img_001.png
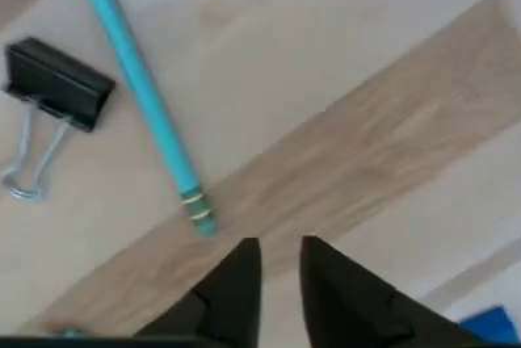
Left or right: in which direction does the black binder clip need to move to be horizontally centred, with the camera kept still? right
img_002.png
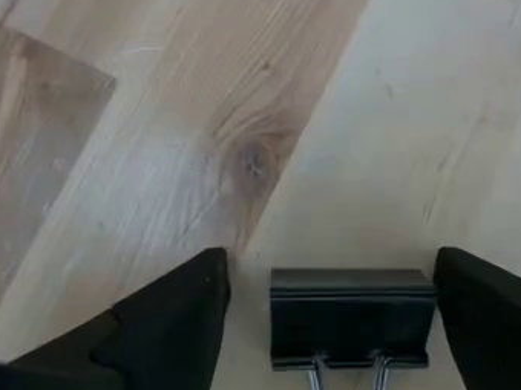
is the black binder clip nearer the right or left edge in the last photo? right
